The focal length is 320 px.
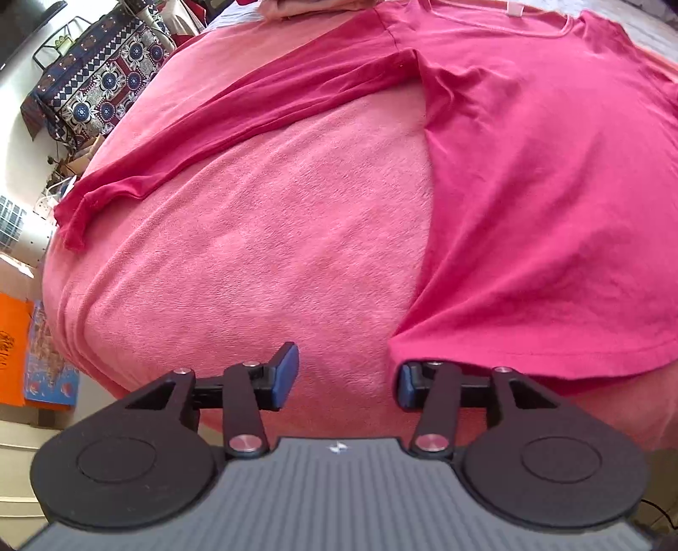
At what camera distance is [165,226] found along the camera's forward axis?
0.235 m

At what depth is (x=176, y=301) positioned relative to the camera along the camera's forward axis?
0.207 metres

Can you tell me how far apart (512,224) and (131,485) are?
212 millimetres

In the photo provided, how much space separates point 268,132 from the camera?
25.4cm

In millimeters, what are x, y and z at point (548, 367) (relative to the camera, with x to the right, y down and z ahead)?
(102, 45, 128)

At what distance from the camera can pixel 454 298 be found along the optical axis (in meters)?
0.170

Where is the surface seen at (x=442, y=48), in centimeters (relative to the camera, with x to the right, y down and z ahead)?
(10.8, -24.3, 26.2)

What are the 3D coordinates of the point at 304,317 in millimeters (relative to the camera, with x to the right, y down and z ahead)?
(-22, 25, 187)

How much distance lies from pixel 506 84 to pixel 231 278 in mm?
288

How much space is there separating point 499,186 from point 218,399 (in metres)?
0.195

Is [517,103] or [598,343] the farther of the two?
[517,103]

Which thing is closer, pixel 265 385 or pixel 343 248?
pixel 265 385

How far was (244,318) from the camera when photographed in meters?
0.193

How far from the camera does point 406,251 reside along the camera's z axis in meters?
0.190

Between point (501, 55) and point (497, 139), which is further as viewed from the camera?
point (501, 55)

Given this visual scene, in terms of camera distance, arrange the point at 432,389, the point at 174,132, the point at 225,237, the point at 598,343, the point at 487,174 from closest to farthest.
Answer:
the point at 432,389 → the point at 598,343 → the point at 487,174 → the point at 225,237 → the point at 174,132

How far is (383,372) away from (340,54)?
0.309 metres

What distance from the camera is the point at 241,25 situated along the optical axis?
1.257 ft

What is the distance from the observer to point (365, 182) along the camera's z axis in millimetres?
217

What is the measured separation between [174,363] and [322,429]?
0.111 m

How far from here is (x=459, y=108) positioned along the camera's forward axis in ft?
0.723

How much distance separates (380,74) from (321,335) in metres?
0.229

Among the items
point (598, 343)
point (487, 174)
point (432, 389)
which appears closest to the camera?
point (432, 389)
